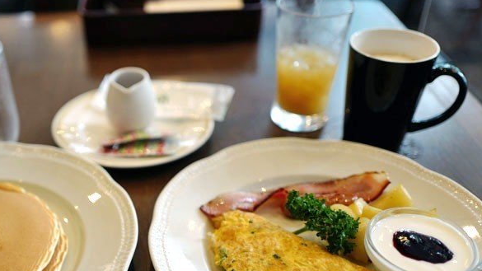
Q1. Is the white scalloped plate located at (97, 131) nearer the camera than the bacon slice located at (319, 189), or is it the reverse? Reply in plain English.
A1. It's the bacon slice.

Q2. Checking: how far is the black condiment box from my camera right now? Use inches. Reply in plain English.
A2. Roughly 32.5 inches from the viewpoint.

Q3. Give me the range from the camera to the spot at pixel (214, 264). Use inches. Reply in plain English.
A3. 21.2 inches from the camera.

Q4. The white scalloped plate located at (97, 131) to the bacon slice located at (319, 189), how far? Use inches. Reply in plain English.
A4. Roughly 8.5 inches in a straight line.

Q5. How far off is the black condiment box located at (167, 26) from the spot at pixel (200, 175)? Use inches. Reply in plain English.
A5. Estimated: 11.4 inches.

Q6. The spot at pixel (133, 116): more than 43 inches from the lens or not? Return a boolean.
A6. False

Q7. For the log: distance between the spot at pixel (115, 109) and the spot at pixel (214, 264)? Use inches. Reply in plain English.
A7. Best guess: 7.7 inches.

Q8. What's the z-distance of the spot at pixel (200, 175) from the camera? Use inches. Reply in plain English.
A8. I'd estimate 23.5 inches.

